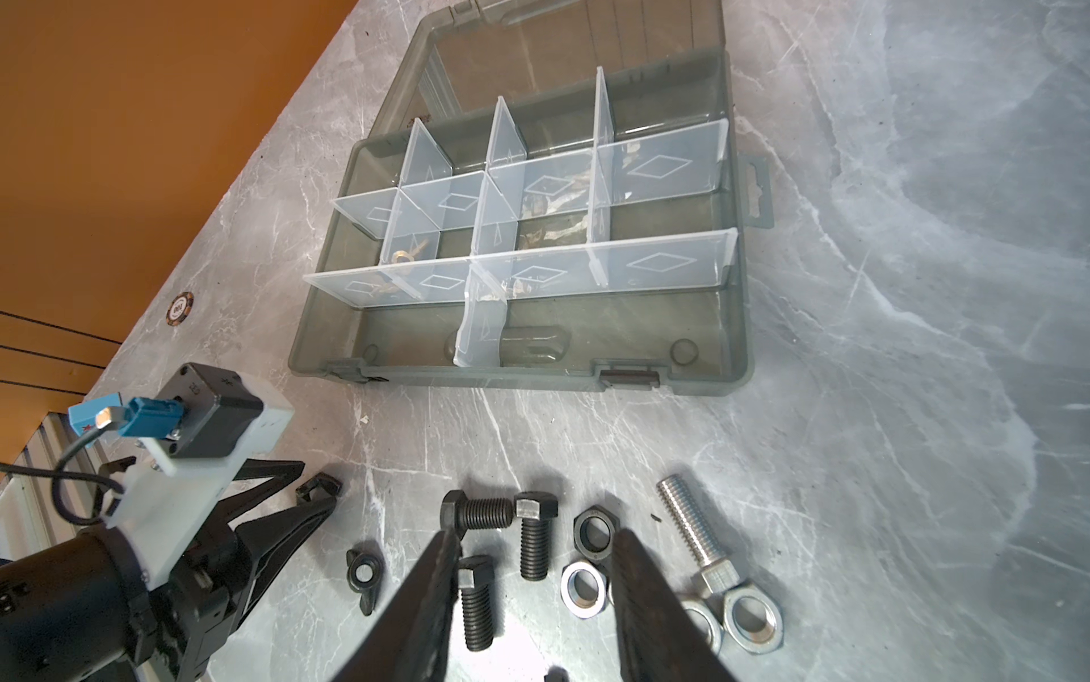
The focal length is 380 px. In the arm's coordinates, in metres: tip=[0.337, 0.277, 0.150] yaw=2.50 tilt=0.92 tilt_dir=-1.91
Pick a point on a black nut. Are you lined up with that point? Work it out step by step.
Black nut: at (596, 552)
Spot straight below the gripper: (617, 521)
Offset right in the picture ≈ -0.010 m
Offset up in the picture ≈ -0.014 m
Picture right, in the arm's axes = (cos(yaw), sin(yaw)) = (cos(2.50), sin(2.50)) = (-0.801, 0.598)
Picture up, in the arm's axes = (-sin(yaw), cos(yaw)) = (-0.598, -0.801)
Move = offset right · picture right + offset up · picture up = -0.010 · (-0.801, 0.598) + (-0.014) · (-0.598, -0.801) = (0.016, 0.005) m
Target = tip + move = (0.337, 0.277) + (0.016, 0.005) = (0.353, 0.282) m
Distance to move = √(0.016² + 0.005²) = 0.017 m
Lined up (within 0.02 m)? 0.017 < 0.02, so yes
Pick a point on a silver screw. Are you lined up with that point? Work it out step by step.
Silver screw: at (705, 548)
Spot straight below the gripper: (617, 521)
Offset right in the picture ≈ 0.044 m
Offset up in the picture ≈ -0.010 m
Picture right, in the arm's axes = (cos(yaw), sin(yaw)) = (cos(2.50), sin(2.50)) = (-0.801, 0.598)
Picture up, in the arm's axes = (-sin(yaw), cos(yaw)) = (-0.598, -0.801)
Move = offset right · picture right + offset up · picture up = 0.044 · (-0.801, 0.598) + (-0.010) · (-0.598, -0.801) = (-0.029, 0.034) m
Target = tip + move = (0.337, 0.277) + (-0.029, 0.034) = (0.308, 0.311) m
Distance to move = √((-0.029)² + 0.034²) = 0.045 m
Lined up (within 0.02 m)? 0.045 ≥ 0.02, so no
